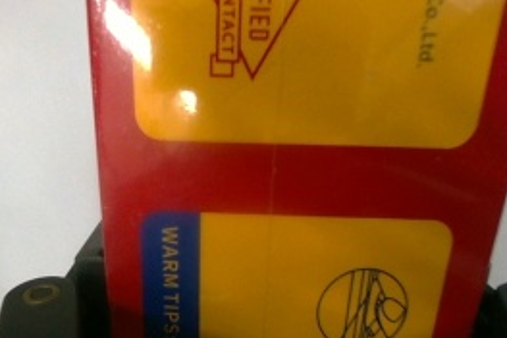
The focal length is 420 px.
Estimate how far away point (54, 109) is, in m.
0.241
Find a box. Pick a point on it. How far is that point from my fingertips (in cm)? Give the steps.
Where the fingertips would meet: at (252, 225), depth ≈ 11.2 cm
Box: at (293, 163), depth ≈ 6.1 cm
Forward = object depth − fingertip depth = 6.1 − 11.2 = -5.1 cm
Right of the fingertips ≈ 0.2 cm
Down from the fingertips ≈ -1.2 cm
Total distance = √(forward² + right² + down²) = √((-5.1)² + 0.2² + (-1.2)²) = 5.2 cm
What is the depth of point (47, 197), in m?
0.237
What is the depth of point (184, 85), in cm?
5.9
